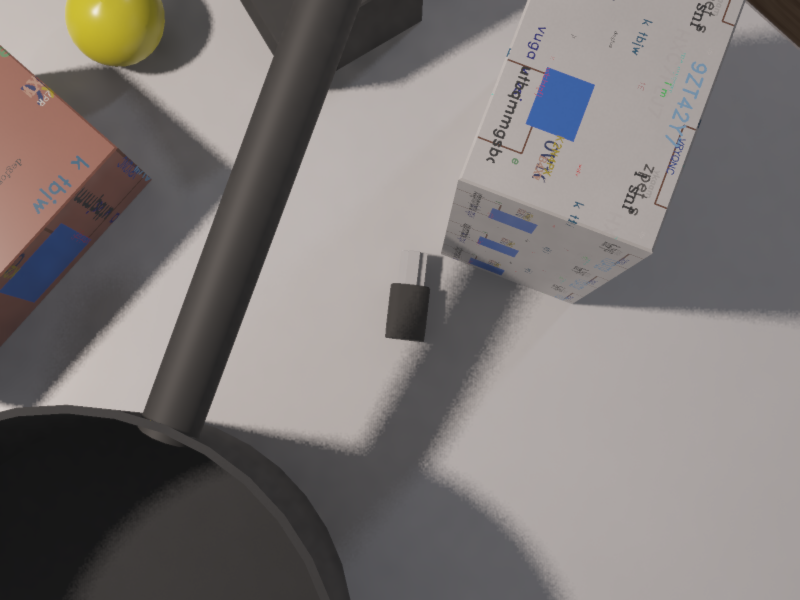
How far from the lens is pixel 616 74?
1.157 ft

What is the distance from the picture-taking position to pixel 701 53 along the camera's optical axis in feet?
1.159

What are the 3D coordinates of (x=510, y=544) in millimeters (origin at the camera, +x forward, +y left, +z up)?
(506, -49, -107)

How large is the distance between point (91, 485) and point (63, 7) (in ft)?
0.716

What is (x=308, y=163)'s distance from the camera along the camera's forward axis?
1.716ft

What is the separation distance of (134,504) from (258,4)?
8.69 inches

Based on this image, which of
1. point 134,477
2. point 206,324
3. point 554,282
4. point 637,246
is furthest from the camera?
point 134,477

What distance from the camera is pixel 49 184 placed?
0.457 meters

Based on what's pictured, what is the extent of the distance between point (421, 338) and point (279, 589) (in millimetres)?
125

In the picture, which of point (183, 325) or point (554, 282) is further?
point (554, 282)

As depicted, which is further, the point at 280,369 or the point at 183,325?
the point at 280,369

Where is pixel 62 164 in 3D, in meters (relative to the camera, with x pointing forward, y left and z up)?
(0.458, 0.134, 0.054)

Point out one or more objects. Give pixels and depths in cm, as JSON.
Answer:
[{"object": "box", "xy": [586, 139], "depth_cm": 35.1}]

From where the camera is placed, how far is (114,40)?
1.613ft

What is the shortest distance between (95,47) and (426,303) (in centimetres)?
18.0

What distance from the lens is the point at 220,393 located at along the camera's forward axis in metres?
0.513

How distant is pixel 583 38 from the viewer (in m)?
0.354

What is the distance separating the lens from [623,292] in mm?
517
